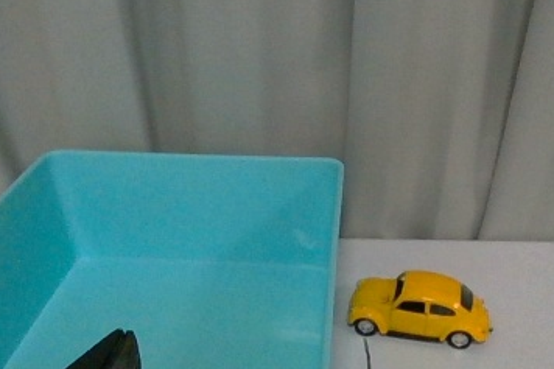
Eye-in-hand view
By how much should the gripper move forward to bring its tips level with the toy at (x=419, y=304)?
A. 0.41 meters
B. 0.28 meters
B
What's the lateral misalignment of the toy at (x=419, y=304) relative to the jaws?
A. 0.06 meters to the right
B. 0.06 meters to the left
A
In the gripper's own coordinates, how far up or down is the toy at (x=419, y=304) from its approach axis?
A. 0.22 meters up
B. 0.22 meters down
B
